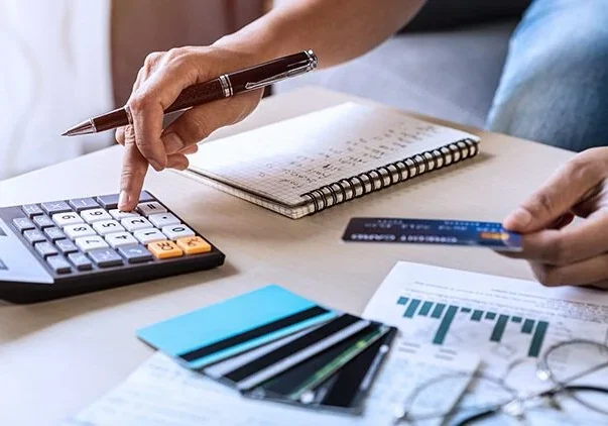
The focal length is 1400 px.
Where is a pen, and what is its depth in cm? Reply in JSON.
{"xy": [212, 91], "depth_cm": 75.2}
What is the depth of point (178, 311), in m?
0.633
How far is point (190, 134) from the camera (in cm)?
75.5
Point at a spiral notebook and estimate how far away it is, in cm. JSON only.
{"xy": [329, 156], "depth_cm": 78.4}
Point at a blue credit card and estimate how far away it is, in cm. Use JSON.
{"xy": [234, 325], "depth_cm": 61.4}
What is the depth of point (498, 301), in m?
0.641
